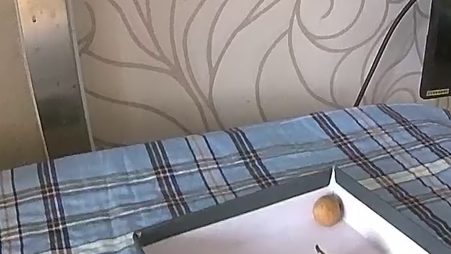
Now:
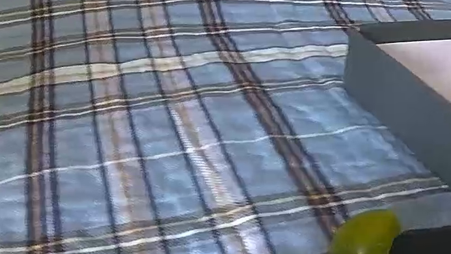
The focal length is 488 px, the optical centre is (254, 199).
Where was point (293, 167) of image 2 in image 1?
out of view
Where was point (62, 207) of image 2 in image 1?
out of view
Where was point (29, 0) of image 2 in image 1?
out of view
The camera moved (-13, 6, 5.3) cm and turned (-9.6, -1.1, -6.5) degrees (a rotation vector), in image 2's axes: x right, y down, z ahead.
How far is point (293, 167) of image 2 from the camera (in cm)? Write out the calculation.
In image 1: out of view, so can't triangulate
Depth by eye ~ 23.6 cm
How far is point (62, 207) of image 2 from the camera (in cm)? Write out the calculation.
In image 1: out of view, so can't triangulate
Depth by eye ~ 20.7 cm
